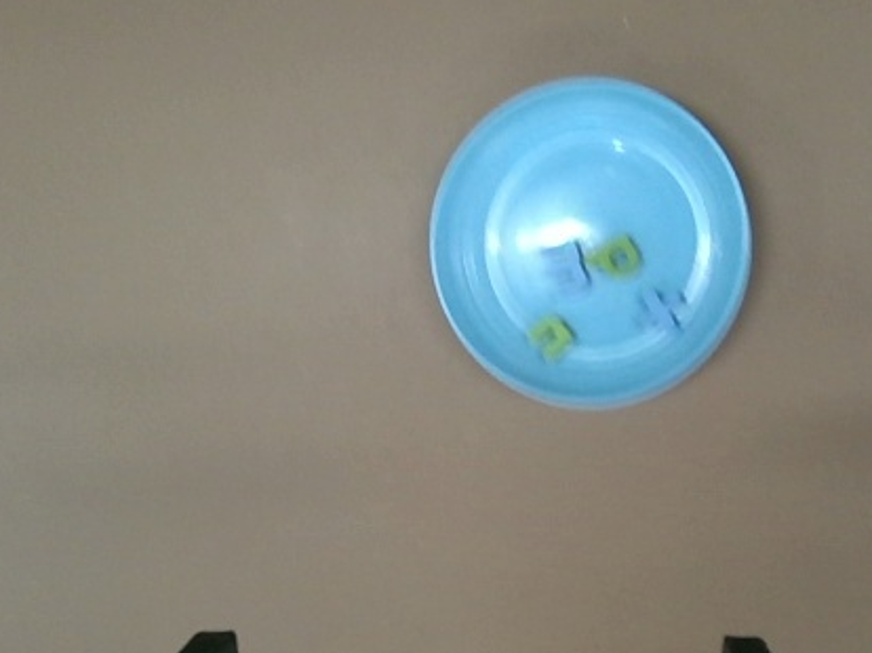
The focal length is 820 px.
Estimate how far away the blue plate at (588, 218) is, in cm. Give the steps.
True span: about 20.1 cm
Edge pixels: (574, 78), (606, 405)
Span in the image = sqrt((606 - 574)^2 + (405 - 78)^2) = 329 px
Depth = focal length * true span / span in the image = 820 * 20.1 / 329 = 50.1 cm
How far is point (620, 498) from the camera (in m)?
0.55
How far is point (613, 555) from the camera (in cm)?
55.8
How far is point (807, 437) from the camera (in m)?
0.52
